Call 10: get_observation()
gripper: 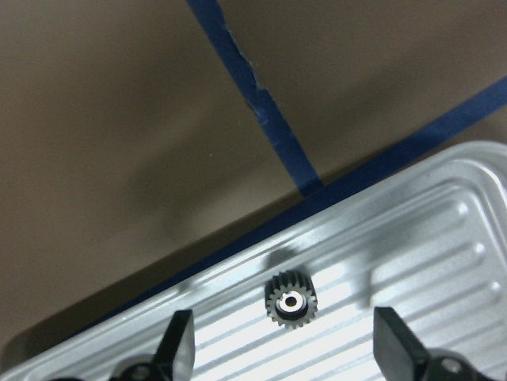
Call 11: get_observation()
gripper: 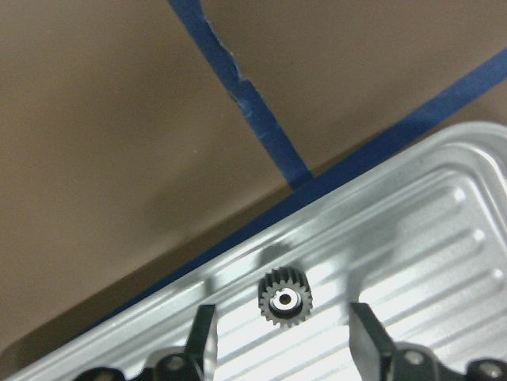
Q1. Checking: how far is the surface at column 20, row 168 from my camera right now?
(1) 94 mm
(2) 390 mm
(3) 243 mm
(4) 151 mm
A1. 4

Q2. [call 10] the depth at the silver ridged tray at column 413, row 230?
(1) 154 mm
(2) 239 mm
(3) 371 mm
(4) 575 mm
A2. 1

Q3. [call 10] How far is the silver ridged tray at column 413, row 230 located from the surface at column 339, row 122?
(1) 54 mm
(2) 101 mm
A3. 1

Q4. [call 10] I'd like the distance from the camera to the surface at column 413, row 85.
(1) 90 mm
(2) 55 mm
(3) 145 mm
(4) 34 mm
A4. 3

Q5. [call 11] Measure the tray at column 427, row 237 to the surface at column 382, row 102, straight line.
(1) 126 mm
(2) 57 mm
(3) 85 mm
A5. 2

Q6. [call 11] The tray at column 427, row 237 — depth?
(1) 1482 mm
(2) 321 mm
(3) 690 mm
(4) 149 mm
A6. 4

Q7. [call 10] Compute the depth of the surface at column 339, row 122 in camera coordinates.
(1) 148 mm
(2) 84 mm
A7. 1

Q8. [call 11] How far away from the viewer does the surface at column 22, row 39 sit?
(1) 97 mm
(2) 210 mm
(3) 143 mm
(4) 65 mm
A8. 3

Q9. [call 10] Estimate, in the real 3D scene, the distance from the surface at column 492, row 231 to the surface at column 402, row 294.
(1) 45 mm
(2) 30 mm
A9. 1

